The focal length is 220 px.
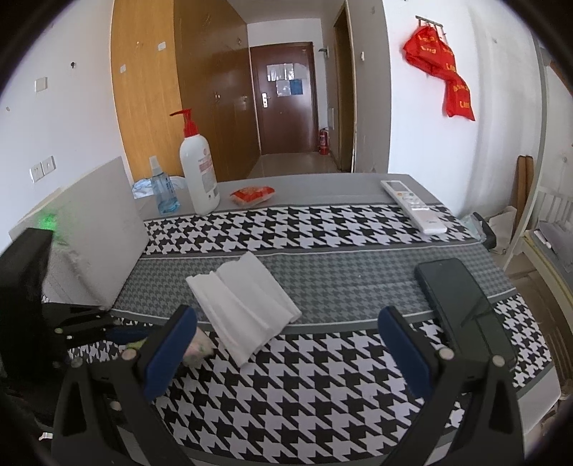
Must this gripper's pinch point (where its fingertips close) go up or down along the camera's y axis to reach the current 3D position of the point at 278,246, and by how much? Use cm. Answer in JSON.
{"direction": "up", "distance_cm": 3.3}

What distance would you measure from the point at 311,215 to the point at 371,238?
106 millimetres

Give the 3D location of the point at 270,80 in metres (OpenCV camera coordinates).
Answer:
(-0.267, -2.685, 2.865)

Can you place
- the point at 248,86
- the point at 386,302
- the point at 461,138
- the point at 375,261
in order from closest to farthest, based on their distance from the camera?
the point at 386,302 < the point at 375,261 < the point at 461,138 < the point at 248,86

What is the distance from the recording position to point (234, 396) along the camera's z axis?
14.0 centimetres

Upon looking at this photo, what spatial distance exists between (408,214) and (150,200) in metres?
0.60

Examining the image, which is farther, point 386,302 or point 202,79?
point 202,79

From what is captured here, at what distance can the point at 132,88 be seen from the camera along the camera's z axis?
0.94m

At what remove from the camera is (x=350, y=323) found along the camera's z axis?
189 millimetres

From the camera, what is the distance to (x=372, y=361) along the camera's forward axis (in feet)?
0.51

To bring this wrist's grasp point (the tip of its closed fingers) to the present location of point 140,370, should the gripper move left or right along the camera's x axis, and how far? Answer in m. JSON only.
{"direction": "left", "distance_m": 0.054}

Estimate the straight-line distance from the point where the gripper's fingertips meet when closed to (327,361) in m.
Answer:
0.08

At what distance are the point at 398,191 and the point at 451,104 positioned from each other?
1142 millimetres

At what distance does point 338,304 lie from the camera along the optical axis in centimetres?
20.8

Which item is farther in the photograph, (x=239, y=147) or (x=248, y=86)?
(x=248, y=86)

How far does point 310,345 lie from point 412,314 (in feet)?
0.35

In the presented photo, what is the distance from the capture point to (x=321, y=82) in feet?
9.39

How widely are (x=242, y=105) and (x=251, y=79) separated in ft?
3.08

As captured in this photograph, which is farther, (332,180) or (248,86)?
(248,86)

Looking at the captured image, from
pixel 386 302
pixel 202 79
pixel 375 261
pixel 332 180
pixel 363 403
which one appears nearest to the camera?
pixel 363 403

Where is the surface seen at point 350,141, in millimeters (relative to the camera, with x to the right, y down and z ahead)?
(788, -1262, 2420)

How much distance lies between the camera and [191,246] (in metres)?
0.31

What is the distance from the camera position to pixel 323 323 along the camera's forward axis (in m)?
0.19

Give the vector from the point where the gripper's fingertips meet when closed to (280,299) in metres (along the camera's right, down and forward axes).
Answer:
(-0.007, 0.018, 0.083)

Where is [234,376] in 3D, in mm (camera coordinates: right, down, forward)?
(-44, 110, 155)

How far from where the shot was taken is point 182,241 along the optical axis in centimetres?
32.5

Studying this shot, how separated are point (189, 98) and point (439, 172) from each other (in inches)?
70.02
